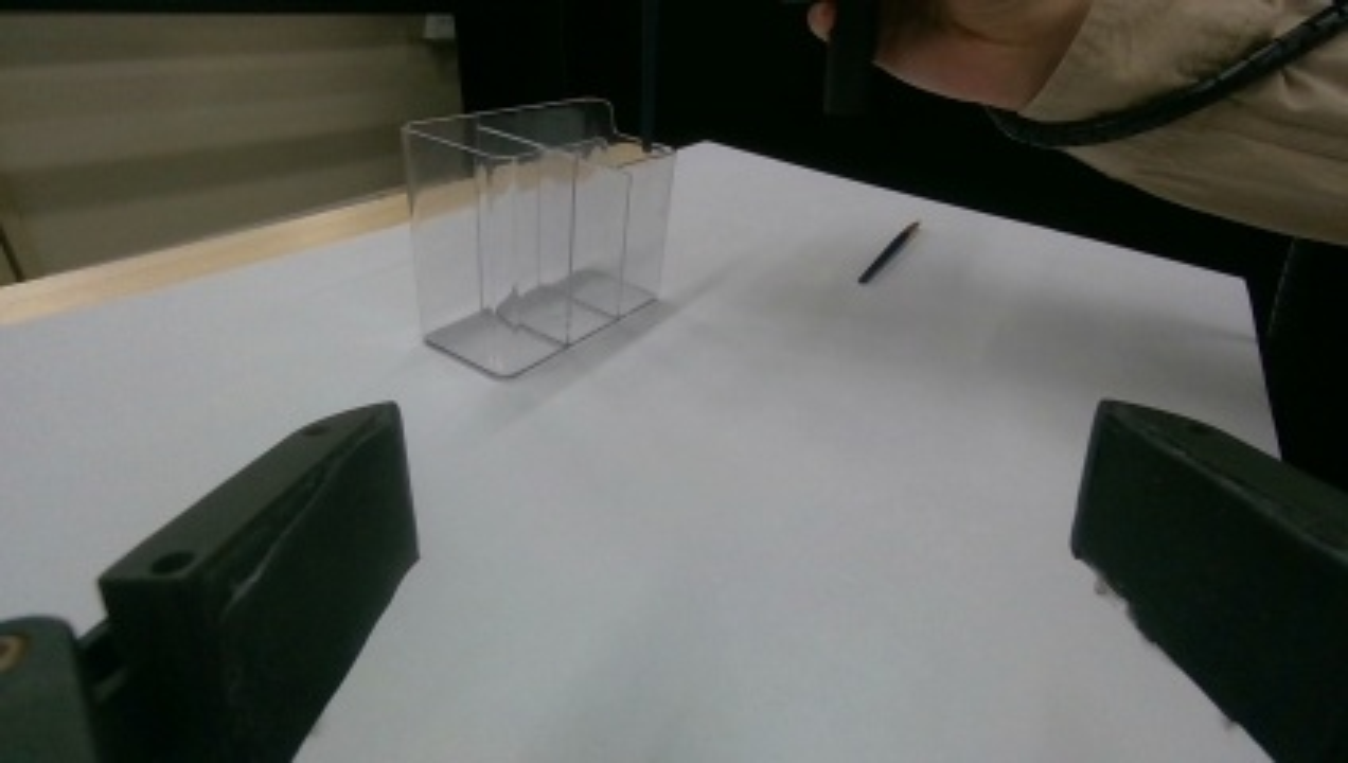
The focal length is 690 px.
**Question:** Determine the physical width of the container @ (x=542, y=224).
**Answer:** 129 millimeters

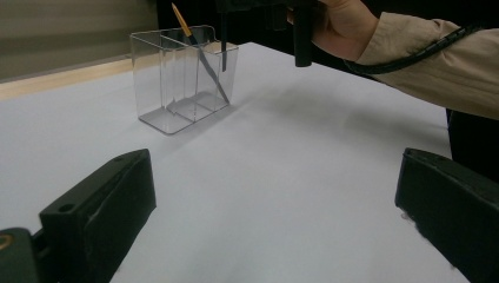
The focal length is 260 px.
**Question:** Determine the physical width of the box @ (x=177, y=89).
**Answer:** 129 millimeters

